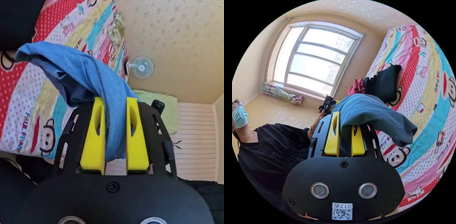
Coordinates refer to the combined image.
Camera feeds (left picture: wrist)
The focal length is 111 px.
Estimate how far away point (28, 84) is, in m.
0.344
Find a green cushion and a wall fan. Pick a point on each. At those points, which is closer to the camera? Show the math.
Green cushion: at (171, 112), depth ≈ 232.8 cm
Wall fan: at (142, 66), depth ≈ 157.7 cm
Compare the depths: 157.7 < 232.8
Closer: wall fan
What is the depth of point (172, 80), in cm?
206.3
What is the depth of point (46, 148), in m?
0.414
